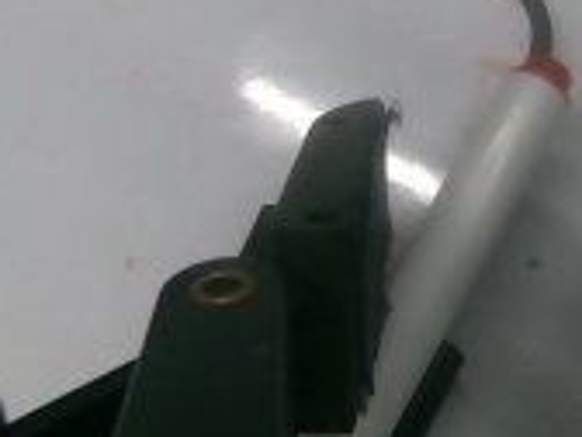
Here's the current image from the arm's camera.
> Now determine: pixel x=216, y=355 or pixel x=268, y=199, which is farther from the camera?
Pixel x=268, y=199.
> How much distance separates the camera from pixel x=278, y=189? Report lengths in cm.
Around 12.0 cm.
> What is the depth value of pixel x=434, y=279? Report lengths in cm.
Around 10.5 cm.
